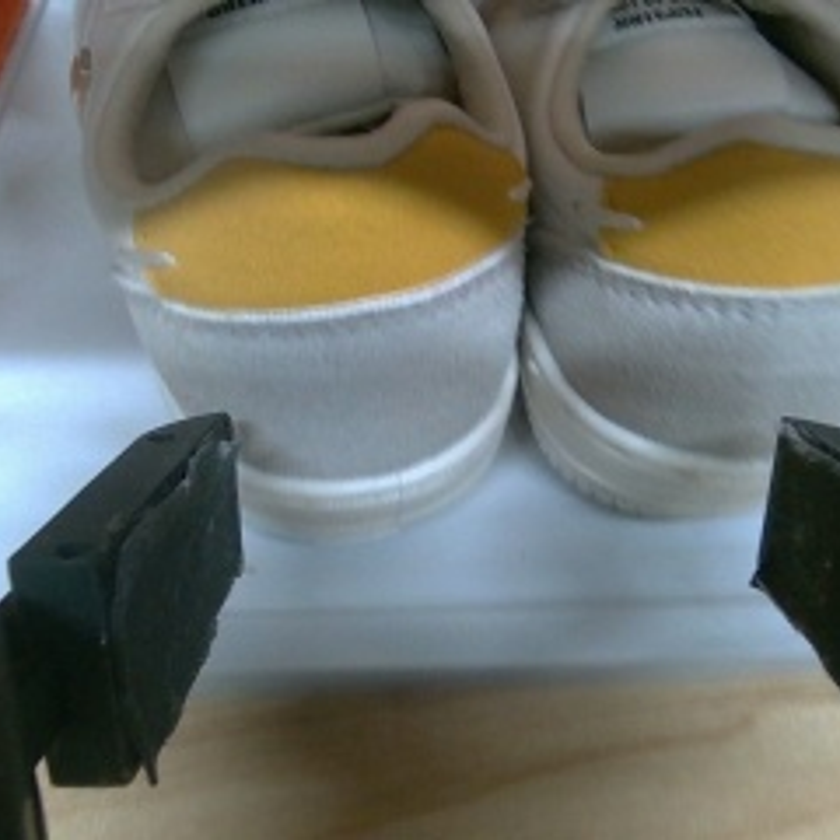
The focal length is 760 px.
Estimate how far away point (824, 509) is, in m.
0.084
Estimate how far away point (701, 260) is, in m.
0.094
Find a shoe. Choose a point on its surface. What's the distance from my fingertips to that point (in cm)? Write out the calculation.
Where the fingertips would meet: at (492, 470), depth ≈ 11.4 cm
Shoe: at (306, 145), depth ≈ 8.6 cm
Forward = object depth - fingertip depth = 8.6 - 11.4 = -2.8 cm
Right of the fingertips ≈ -2.3 cm
Down from the fingertips ≈ -3.9 cm
Straight-line distance = sqrt(forward^2 + right^2 + down^2) = sqrt((-2.8)^2 + (-2.3)^2 + (-3.9)^2) = 5.3 cm
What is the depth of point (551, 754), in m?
0.124
